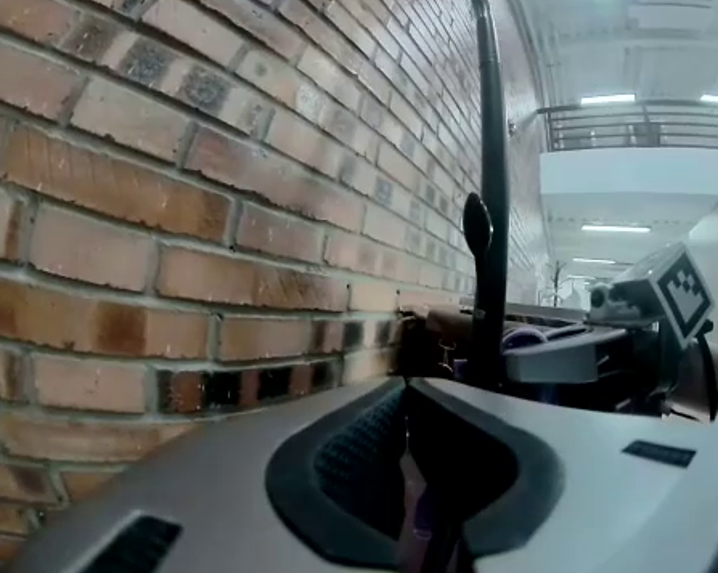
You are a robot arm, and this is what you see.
Question: Is it pixel (450, 256) or pixel (611, 203) that's farther from the camera?
(A) pixel (450, 256)
(B) pixel (611, 203)
Answer: B

Question: Distance from camera: which is greater, pixel (474, 167) or pixel (387, 69)?
(A) pixel (474, 167)
(B) pixel (387, 69)
Answer: A

Question: please estimate depth for pixel (400, 257)
(A) 45.9 cm
(B) 24.5 cm
Answer: A

Question: Please report the distance between the lens and pixel (289, 369).
(A) 32.1 cm
(B) 16.1 cm
(C) 45.3 cm
(D) 22.7 cm
Answer: A

Question: What's the distance from my viewpoint to pixel (582, 355)?
(A) 12.5 cm
(B) 20.5 cm
Answer: A

Question: Estimate the distance that separates pixel (289, 369) and pixel (582, 355).
(A) 17.6 cm
(B) 31.8 cm
(C) 57.7 cm
(D) 9.7 cm
Answer: B

